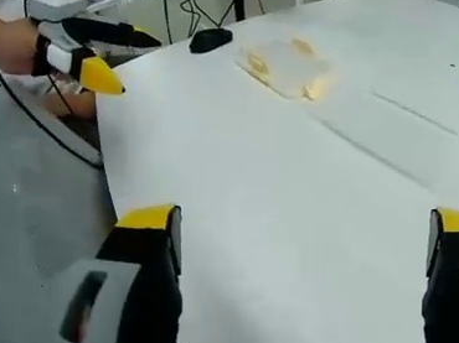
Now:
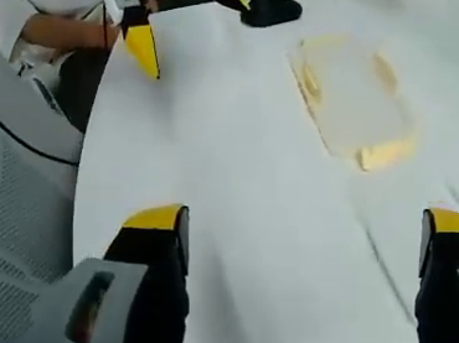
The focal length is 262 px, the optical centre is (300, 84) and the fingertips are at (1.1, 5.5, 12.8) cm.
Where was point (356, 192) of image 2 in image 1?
[311, 111]
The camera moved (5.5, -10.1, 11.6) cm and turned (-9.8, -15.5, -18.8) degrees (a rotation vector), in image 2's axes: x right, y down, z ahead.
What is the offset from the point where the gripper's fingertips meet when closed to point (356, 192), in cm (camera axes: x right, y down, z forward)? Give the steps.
Same point in image 1: (311, 111)
Lens distortion: too large to triangulate
Estimated depth ≈ 21.9 cm
Right of the camera ≈ 5.0 cm
Down from the camera ≈ 9.8 cm
Offset = (right, down, depth) - fingertips = (5.0, 9.8, 21.9) - (1.1, 5.5, 12.8) = (3.9, 4.3, 9.1) cm
Between the fingers? no
